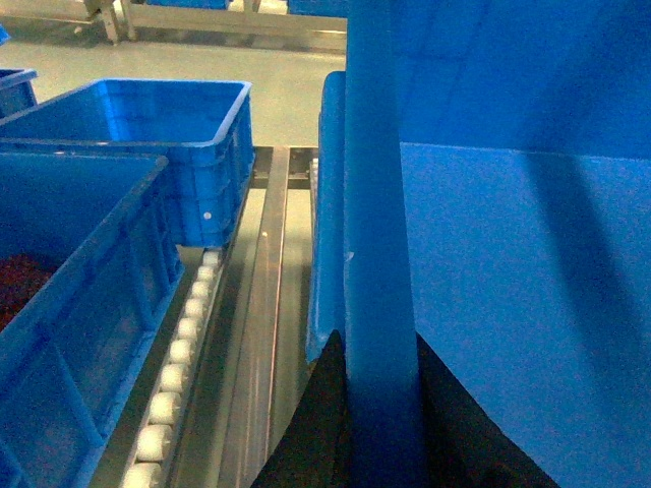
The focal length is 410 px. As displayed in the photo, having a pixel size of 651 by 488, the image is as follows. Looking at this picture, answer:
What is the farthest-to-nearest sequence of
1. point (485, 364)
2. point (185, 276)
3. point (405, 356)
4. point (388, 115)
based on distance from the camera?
1. point (185, 276)
2. point (485, 364)
3. point (388, 115)
4. point (405, 356)

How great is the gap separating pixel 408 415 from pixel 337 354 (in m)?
0.019

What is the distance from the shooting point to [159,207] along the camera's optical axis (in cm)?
46.7

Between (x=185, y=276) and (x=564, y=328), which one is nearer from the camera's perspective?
(x=564, y=328)

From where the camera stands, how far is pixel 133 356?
400 millimetres

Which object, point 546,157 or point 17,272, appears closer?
point 546,157

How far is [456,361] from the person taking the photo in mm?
237

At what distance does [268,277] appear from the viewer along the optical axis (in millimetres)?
539

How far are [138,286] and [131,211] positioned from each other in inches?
2.96

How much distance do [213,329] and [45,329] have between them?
0.855ft

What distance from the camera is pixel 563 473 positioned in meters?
0.194

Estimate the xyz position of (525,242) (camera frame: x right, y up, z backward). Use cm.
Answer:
(13.4, 0.8, -28.9)

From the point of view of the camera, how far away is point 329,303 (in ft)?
0.323

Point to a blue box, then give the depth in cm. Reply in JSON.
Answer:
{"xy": [72, 264], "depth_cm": 29.6}

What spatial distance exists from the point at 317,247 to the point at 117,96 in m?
0.926

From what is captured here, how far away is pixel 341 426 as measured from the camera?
0.074m

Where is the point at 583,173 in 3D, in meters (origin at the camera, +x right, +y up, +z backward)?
(0.195, 0.063, -0.322)

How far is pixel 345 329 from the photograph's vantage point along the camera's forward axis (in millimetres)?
91
